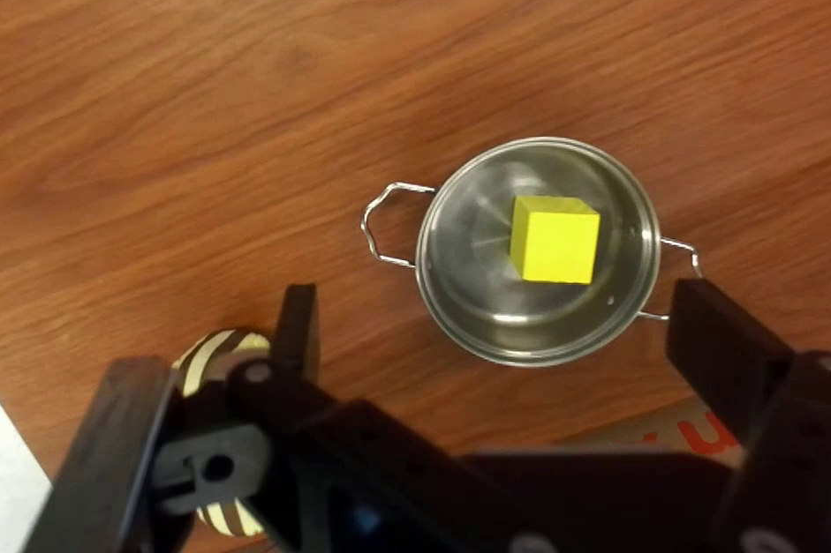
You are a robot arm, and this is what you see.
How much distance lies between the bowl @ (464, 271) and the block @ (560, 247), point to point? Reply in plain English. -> Just about 50 mm.
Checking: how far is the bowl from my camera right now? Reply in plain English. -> 307 mm, roughly.
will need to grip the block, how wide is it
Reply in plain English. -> 37 mm, roughly.
